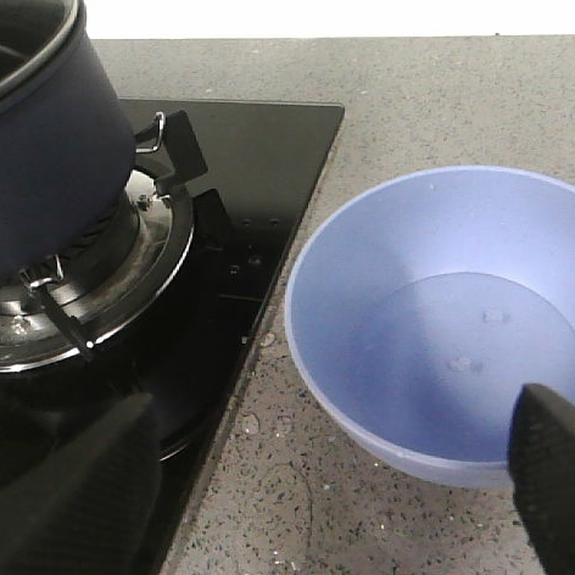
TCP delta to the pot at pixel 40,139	Left by 130 millimetres, up by 32 millimetres and forward by 171 millimetres
